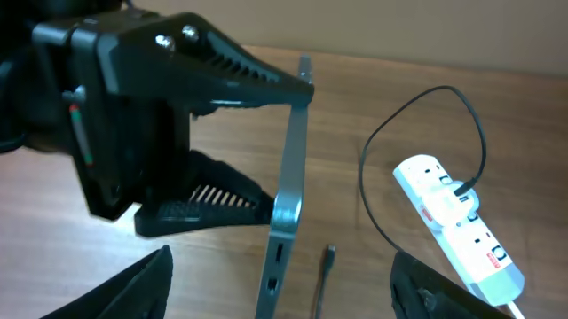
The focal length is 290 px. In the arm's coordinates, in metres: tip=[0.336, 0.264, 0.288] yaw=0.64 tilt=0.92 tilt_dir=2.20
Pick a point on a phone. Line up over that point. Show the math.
Phone: at (283, 232)
Where the gripper would land: (280, 264)
Gap right in the picture ≈ 0.001 m
Gap up in the picture ≈ 0.006 m
Picture right, in the arm's axes = (cos(yaw), sin(yaw)) = (cos(0.64), sin(0.64)) = (0.802, 0.597)
Picture up, in the arm's axes = (-sin(yaw), cos(yaw)) = (-0.597, 0.802)
Move = gap right × picture right + gap up × picture up = 0.001 × (0.802, 0.597) + 0.006 × (-0.597, 0.802) = (-0.003, 0.005) m
Target = tip + move = (0.336, 0.264) + (-0.003, 0.005) = (0.333, 0.269) m
Length of the move = √((-0.003)² + 0.005²) = 0.006 m
Lined up before the move (within 0.02 m)? 0.006 < 0.02, so yes
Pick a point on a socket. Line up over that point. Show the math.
Socket: at (457, 225)
Where the gripper would land: (280, 264)
Gap right in the picture ≈ 0.233 m
Gap up in the picture ≈ 0.086 m
Picture right, in the arm's axes = (cos(yaw), sin(yaw)) = (cos(0.64), sin(0.64)) = (0.802, 0.597)
Picture up, in the arm's axes = (-sin(yaw), cos(yaw)) = (-0.597, 0.802)
Move = gap right × picture right + gap up × picture up = 0.233 × (0.802, 0.597) + 0.086 × (-0.597, 0.802) = (0.136, 0.208) m
Target = tip + move = (0.336, 0.264) + (0.136, 0.208) = (0.472, 0.472) m
Length of the move = √(0.136² + 0.208²) = 0.249 m
Lined up before the move (within 0.02 m)? 0.249 ≥ 0.02, so no
